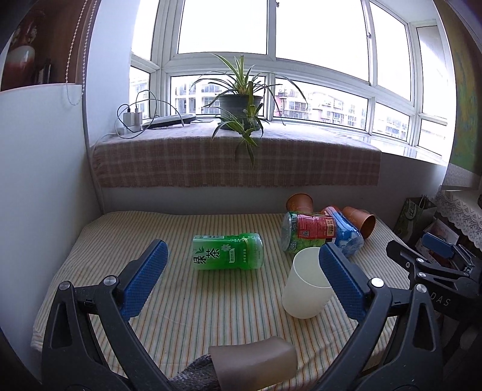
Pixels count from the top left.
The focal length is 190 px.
[request] If the camera image were flipped horizontally, on which side of the green tea bottle at pixel x=227, y=253 would the white cup appear, right or left? Answer in JSON.
[reply] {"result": "left"}
[request] Were the green tea bottle at pixel x=227, y=253 and the white cup swapped, would the camera then see the white cup to the right or left of the green tea bottle at pixel x=227, y=253? Answer in JSON.
[reply] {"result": "left"}
[request] Measuring in pixels up from the bottom edge of the photo, is the green tea bottle at pixel x=227, y=253 at a lesser height than the potted plant? Answer in JSON.
[reply] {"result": "yes"}
[request] Using a depth slice that isolates whichever of the potted plant and the white cup is nearer, would the slice exclude the white cup? Answer in JSON.
[reply] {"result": "no"}
[request] With two side-by-side cameras at this spot, which would have the smaller pixel offset between views: the green tea bottle at pixel x=227, y=253 or the potted plant? Answer in JSON.
[reply] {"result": "the potted plant"}
